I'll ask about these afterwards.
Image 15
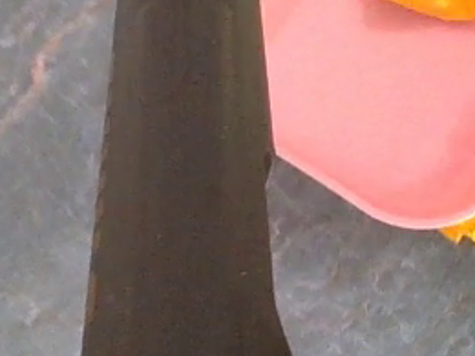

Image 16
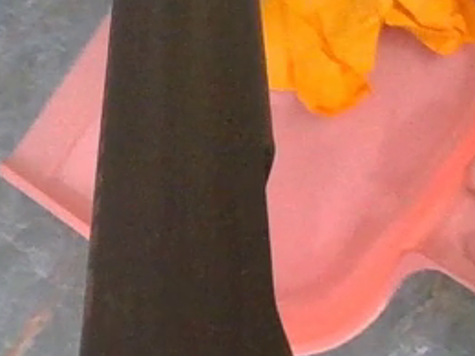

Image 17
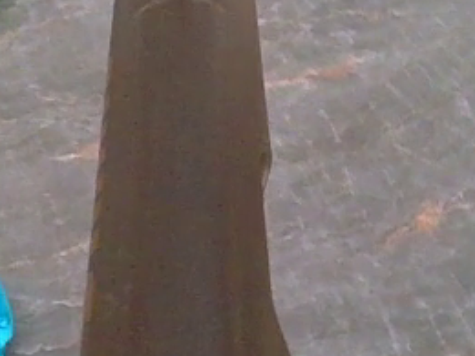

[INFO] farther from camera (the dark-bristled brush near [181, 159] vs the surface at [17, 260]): the surface at [17, 260]
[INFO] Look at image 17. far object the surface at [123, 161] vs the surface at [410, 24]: the surface at [410, 24]
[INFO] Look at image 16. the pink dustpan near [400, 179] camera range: 0.244 m
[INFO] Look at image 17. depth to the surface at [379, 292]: 0.337 m
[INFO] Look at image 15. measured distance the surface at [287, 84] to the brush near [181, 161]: 0.230 m
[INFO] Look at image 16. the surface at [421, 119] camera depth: 0.243 m
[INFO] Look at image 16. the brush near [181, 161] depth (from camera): 0.083 m
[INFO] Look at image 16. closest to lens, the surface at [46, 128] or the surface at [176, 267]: the surface at [176, 267]
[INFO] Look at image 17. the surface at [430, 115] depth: 0.402 m
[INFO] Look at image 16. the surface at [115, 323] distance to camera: 0.073 m
